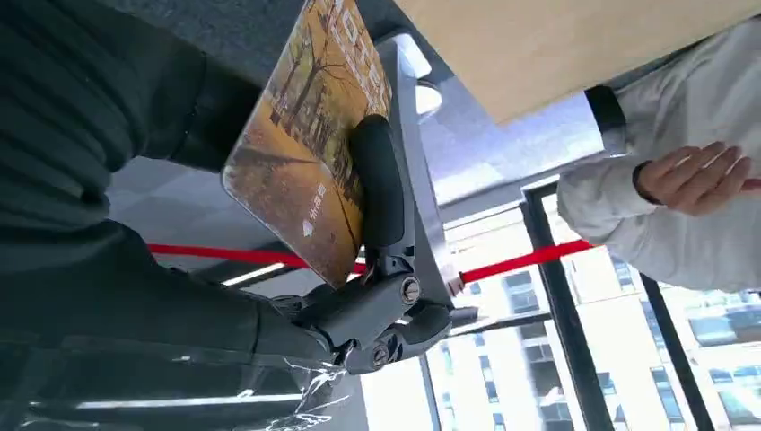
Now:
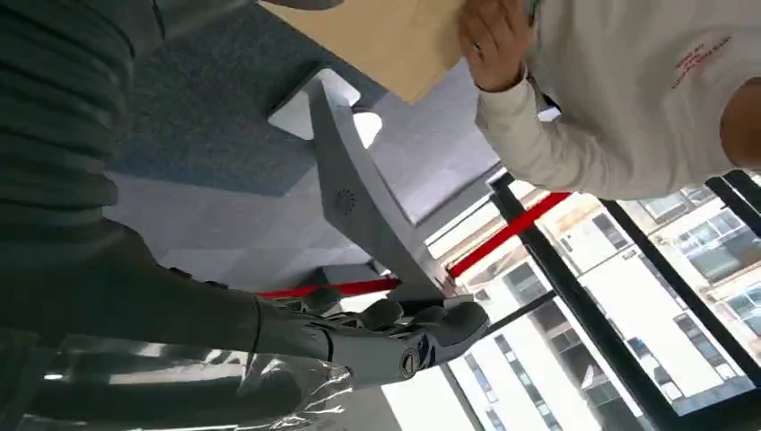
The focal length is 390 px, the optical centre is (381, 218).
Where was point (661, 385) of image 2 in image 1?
[615, 422]
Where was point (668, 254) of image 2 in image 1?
[672, 308]
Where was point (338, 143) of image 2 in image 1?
[392, 113]
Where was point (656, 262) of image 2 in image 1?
[658, 313]
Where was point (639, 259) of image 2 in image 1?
[640, 303]
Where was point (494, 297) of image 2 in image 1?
[485, 293]
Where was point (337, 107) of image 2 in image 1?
[404, 76]
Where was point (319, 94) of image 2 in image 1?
[391, 58]
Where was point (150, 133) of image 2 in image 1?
[206, 46]
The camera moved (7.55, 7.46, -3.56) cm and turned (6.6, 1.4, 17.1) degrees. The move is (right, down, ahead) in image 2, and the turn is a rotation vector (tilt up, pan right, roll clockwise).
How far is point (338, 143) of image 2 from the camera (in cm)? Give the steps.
In image 1: (392, 113)
Lens distortion: small
Corrected for the turn = (392, 113) rotated by (-6.6, -1.4, -17.1) degrees = (358, 162)
Shift in x = 358 - 338 = 20 px
Pixels from centre = 358 - 381 = -23 px
Depth = (focal length * move right - pixels from centre * move ahead) / shift = (390 * 7.55 - (-23) * (-3.56)) / 20 = (2944.5 - 81.88) / 20 = 2862.62 / 20 = 143.1 cm
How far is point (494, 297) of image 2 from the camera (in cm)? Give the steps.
In image 1: (485, 293)
Lens distortion: small
Corrected for the turn = (485, 293) rotated by (-6.6, -1.4, -17.1) degrees = (502, 306)
Shift in y = 306 - 297 = 9 px, too small to triangulate
Depth by eye ~ 364.2 cm
